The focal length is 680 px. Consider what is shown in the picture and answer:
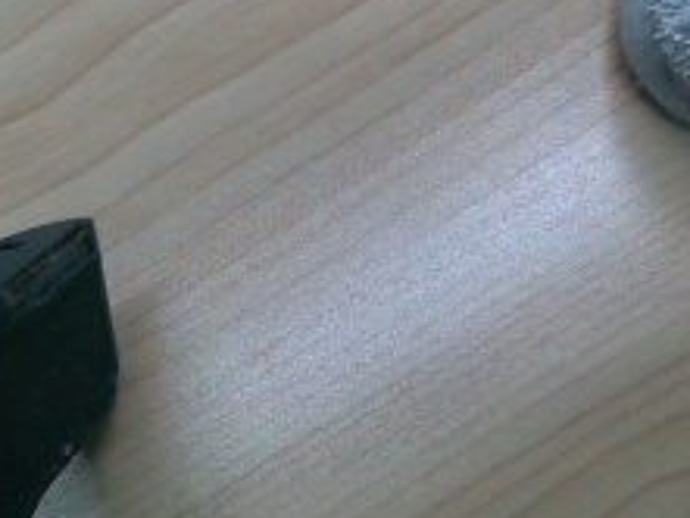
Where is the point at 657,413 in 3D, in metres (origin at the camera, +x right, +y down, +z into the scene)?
(0.044, 0.022, 0.092)

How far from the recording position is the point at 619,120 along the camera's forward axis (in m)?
0.110

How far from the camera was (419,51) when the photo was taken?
118mm

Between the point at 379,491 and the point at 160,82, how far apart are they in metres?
0.076

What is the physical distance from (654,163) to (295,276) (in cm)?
6.1

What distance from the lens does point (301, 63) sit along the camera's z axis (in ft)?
0.386

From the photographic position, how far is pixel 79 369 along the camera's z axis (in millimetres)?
80

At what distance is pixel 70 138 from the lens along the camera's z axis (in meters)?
0.115

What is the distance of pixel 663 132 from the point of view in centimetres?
10.9

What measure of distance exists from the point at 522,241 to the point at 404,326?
2.3 cm

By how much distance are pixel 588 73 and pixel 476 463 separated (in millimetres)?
69

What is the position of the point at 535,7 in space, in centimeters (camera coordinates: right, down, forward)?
(3.5, -4.6, 12.0)

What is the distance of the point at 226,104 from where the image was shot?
0.116m

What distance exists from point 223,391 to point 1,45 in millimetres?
75

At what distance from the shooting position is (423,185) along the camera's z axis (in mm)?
108

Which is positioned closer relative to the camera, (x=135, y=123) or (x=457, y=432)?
(x=457, y=432)

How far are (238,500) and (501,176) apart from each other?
0.062 meters

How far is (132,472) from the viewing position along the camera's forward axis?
0.095 meters

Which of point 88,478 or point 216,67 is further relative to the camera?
point 216,67

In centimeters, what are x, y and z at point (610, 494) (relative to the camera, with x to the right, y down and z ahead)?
(3.6, 3.2, 8.8)
